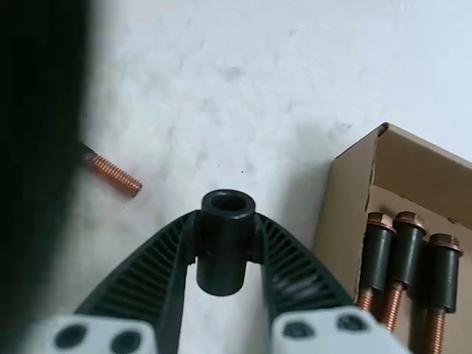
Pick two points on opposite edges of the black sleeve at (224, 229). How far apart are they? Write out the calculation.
Physical size ≈ 4.3 cm
Edges: (221, 296), (226, 190)
Apparent size = √((226 - 221)² + (296 - 190)²) = 106 px
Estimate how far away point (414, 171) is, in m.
0.21
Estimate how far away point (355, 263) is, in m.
0.15
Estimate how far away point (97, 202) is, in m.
0.18
